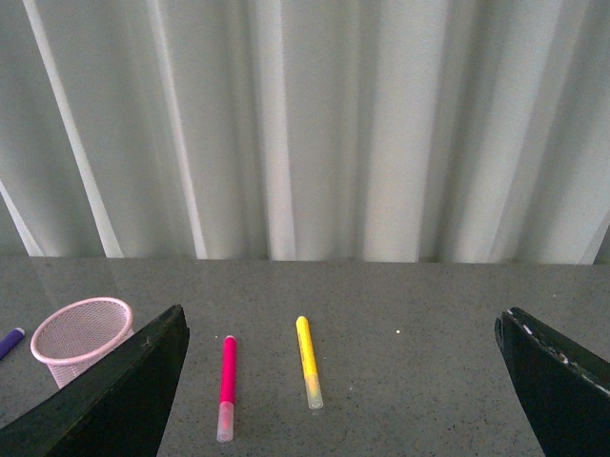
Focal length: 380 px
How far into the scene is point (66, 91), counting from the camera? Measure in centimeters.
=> About 50.6 cm
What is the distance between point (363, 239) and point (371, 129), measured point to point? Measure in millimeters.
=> About 197 mm
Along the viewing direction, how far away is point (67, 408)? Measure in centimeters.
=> About 6.3 cm
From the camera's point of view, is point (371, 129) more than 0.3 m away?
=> Yes
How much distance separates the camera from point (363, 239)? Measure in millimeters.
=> About 667 mm
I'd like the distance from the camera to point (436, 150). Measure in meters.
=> About 0.567 m
